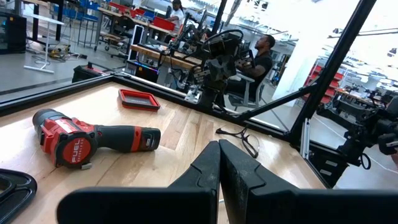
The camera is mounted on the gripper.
Left or right: which way must the jaws travel to line up with the red drill near (81,142)? -> Left.
how far is the red drill near (81,142) in front of gripper along the direction its pointing
A rough figure will do. Say it as you would aloud. -> One hundred sixty-six millimetres.
